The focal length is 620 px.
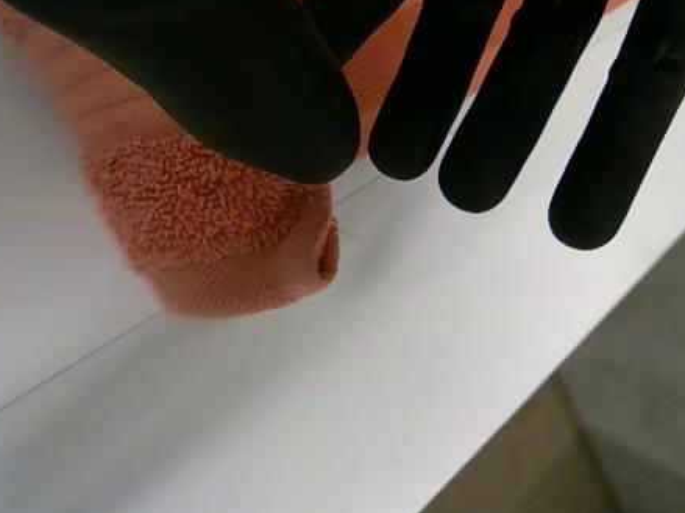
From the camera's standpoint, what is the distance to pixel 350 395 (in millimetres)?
236

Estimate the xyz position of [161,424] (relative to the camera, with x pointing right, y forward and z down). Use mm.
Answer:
(-57, 202, 53)

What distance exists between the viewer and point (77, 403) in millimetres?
189

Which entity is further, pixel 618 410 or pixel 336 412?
pixel 618 410

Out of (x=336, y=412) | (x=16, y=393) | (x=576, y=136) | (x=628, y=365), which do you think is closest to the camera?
(x=16, y=393)

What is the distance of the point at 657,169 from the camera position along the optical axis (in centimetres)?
33.3

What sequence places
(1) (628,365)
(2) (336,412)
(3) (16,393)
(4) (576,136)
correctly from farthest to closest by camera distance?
(1) (628,365)
(4) (576,136)
(2) (336,412)
(3) (16,393)

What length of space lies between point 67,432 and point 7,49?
11.0cm

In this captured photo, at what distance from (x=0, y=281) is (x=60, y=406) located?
40mm

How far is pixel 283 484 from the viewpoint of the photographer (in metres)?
0.224

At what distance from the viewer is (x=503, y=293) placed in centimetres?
27.4

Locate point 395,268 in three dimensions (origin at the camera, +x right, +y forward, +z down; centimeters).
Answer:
(2.1, 24.4, 0.5)

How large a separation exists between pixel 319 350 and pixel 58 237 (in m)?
0.094

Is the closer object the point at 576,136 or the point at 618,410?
the point at 576,136

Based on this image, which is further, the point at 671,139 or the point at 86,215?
the point at 671,139

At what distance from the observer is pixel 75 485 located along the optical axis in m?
0.191

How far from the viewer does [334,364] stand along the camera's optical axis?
0.761 feet

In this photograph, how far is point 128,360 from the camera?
0.196 m

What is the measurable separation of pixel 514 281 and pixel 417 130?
0.164 m

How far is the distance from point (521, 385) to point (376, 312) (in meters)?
0.090

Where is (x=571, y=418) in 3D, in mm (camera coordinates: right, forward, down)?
(498, 1310, 353)

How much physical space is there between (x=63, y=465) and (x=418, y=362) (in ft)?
0.426

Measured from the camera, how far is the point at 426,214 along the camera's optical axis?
251mm
